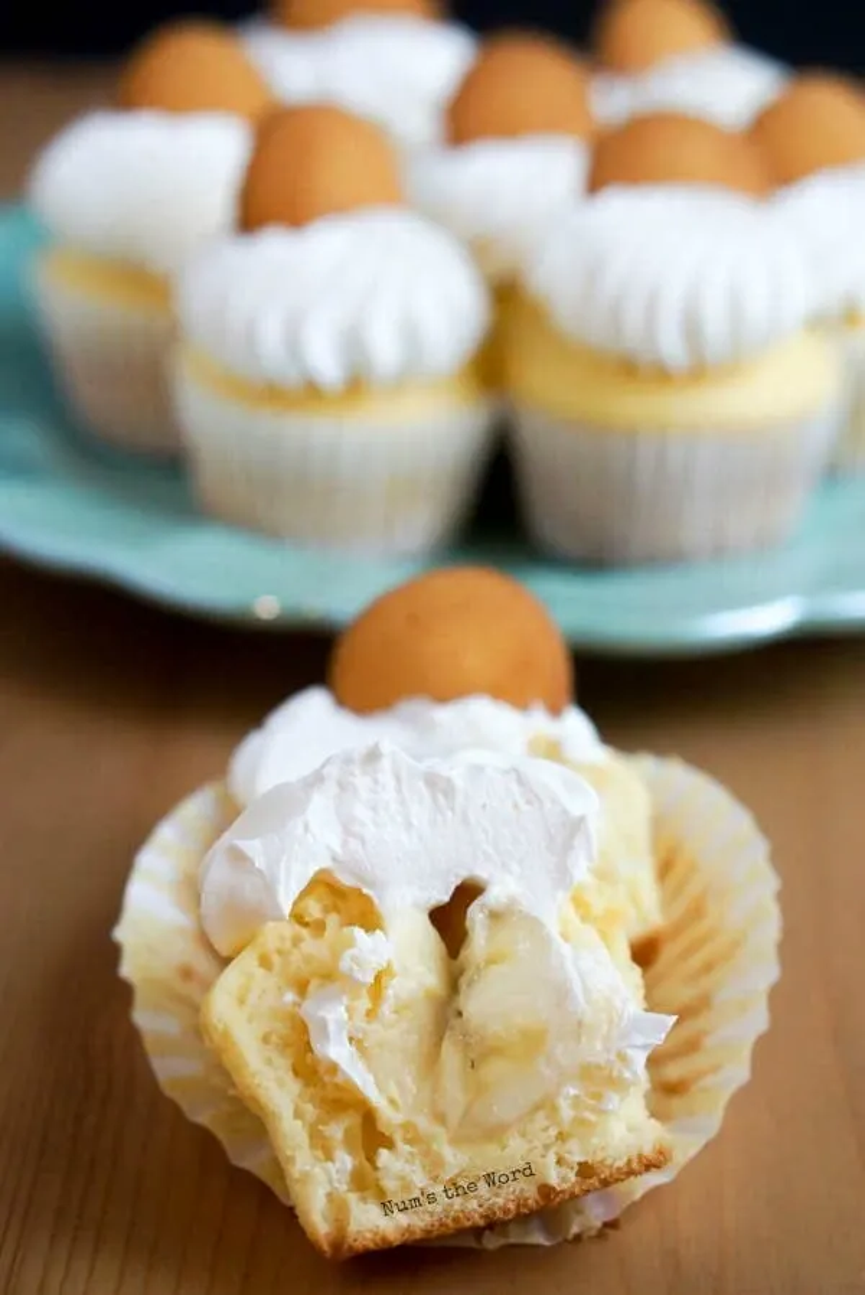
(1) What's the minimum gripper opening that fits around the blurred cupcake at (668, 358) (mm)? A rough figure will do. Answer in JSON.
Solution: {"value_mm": 73}
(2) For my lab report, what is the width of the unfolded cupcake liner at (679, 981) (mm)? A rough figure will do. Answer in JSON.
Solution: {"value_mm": 102}
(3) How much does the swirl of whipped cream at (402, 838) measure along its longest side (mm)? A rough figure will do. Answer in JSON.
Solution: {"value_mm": 58}
